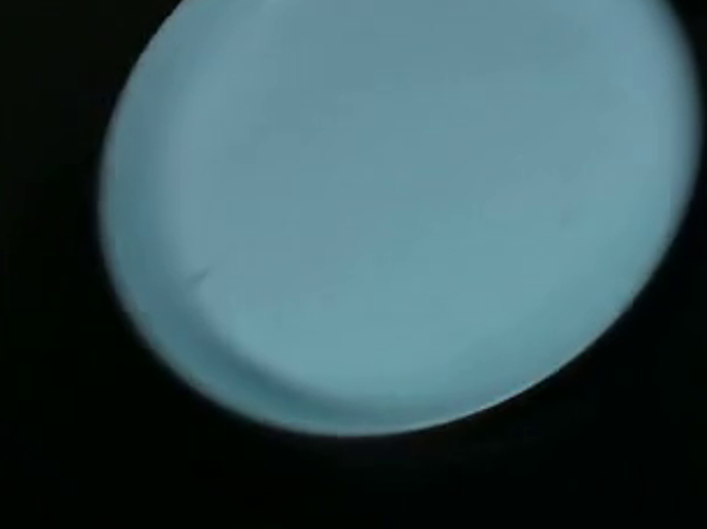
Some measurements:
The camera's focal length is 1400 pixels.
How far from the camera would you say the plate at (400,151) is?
44.5 cm

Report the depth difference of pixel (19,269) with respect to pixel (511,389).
8.1 cm

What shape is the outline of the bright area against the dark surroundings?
Rounded, like an oval

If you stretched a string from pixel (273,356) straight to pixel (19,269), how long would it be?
10.3 cm

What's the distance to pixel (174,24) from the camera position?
47.5 cm

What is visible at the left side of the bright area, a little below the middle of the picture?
It is a small, dark, thin mark or smudge.

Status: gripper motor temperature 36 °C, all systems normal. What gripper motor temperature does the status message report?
36 °C

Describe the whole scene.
A large, pale blue rounded shape fills most of the view, with its top cut off by the edge of the picture. It looks smooth and mostly plain, with a darker band along its lower left and a small dark mark. Everything around it is nearly black.

